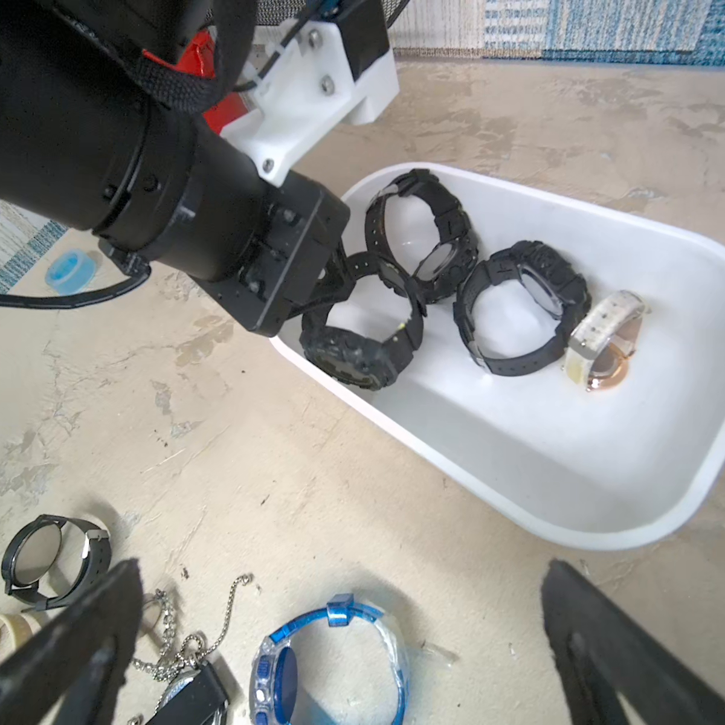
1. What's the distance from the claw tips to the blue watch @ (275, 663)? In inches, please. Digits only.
5.7
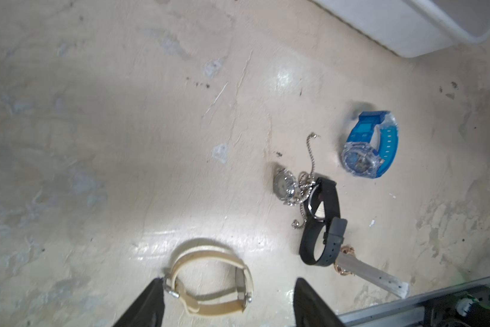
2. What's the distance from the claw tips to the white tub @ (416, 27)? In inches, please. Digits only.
10.7
